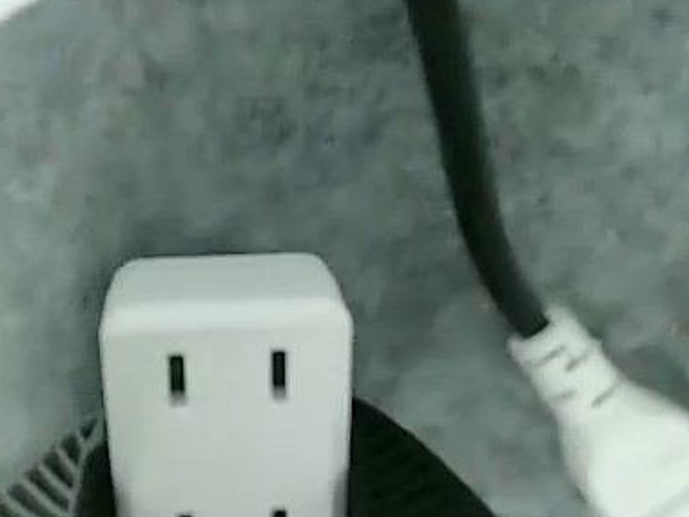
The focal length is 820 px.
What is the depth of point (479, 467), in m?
0.129
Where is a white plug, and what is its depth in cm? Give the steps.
Pixel: (227, 352)
Edge pixels: (111, 457), (347, 449)
Span in the image = sqrt((347 - 111)^2 + (457 - 449)^2) = 236 px
Real span ≈ 2.9 cm
Depth = focal length * real span / span in the image = 820 * 2.9 / 236 = 10.1 cm
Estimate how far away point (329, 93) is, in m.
0.112
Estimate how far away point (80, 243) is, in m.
0.113
